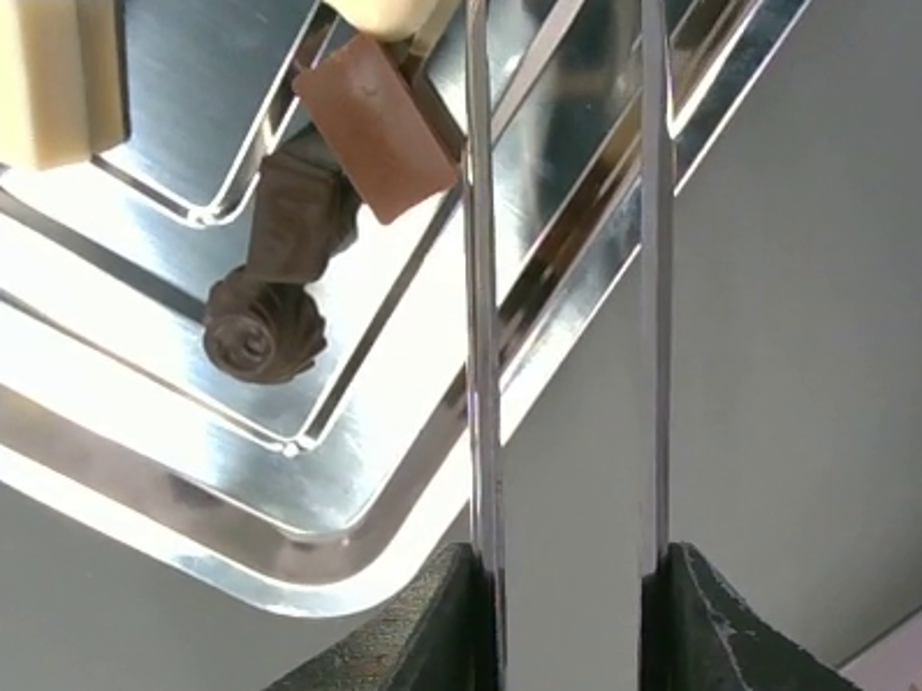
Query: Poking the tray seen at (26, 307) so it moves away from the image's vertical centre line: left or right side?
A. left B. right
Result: B
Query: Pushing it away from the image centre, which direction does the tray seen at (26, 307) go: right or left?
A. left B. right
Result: A
